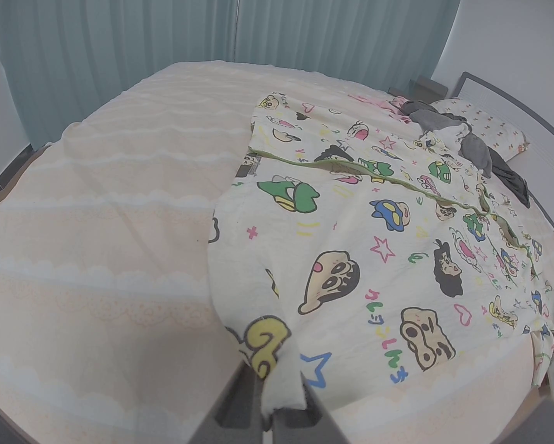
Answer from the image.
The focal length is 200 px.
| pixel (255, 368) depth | 6.4 centimeters |
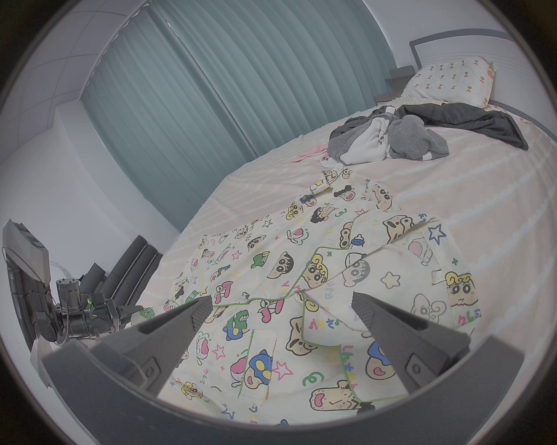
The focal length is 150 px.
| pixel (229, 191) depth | 84.1 centimeters |
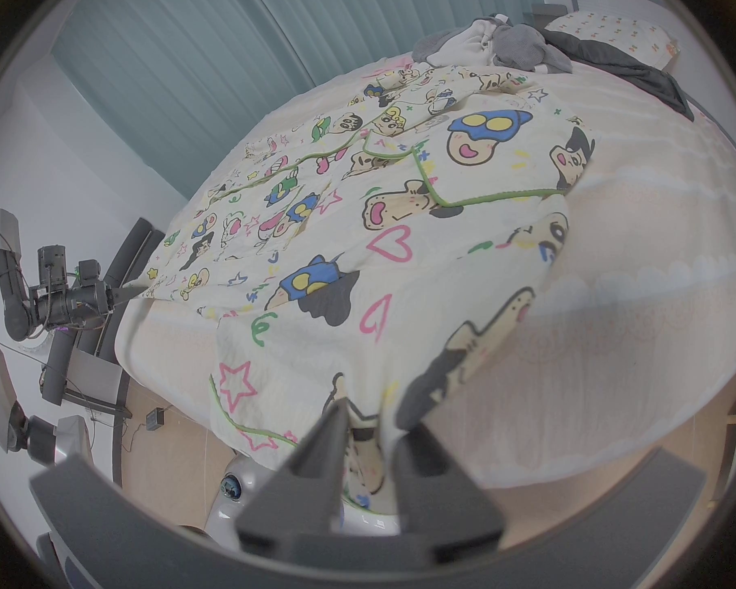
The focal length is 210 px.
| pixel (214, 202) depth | 30.9 centimeters |
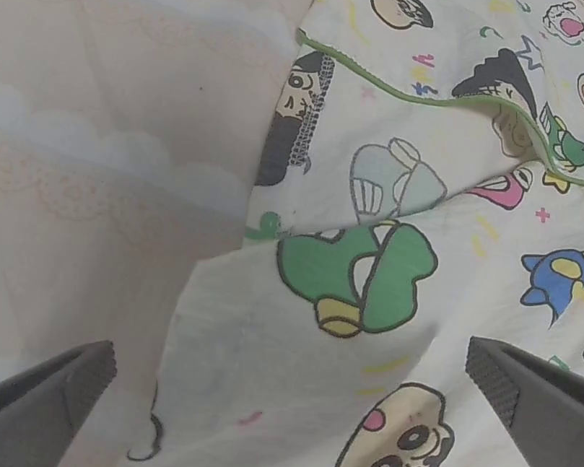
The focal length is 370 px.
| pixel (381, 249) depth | 12.2 centimeters |
